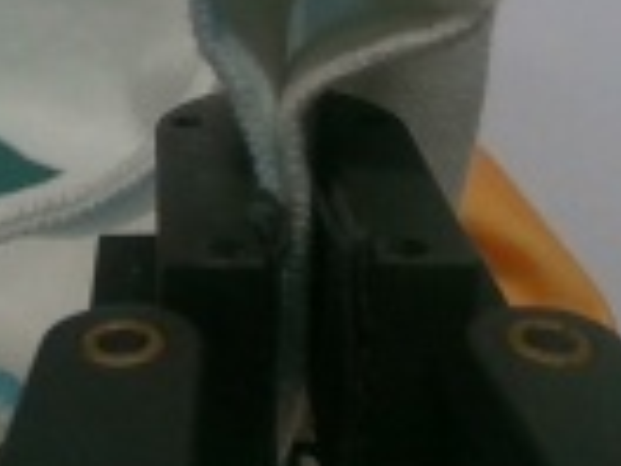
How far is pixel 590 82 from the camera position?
0.991ft

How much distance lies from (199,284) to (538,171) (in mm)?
216

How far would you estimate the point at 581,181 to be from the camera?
0.28 meters

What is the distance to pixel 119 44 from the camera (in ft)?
0.77

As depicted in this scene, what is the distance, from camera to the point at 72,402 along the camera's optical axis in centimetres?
6.6

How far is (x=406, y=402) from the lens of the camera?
0.266ft

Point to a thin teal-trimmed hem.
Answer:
(345,7)

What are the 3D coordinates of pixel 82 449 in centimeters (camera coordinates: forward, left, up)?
(6.2, 1.4, -1.3)

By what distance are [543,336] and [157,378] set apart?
2.8 cm

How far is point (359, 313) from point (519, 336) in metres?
0.01

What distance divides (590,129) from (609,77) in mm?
22

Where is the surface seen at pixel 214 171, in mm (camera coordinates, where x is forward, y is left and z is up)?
(94, 9, 6)

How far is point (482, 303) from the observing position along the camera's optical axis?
81 mm

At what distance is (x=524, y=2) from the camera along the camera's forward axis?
321 mm

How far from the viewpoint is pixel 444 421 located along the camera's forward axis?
0.08m
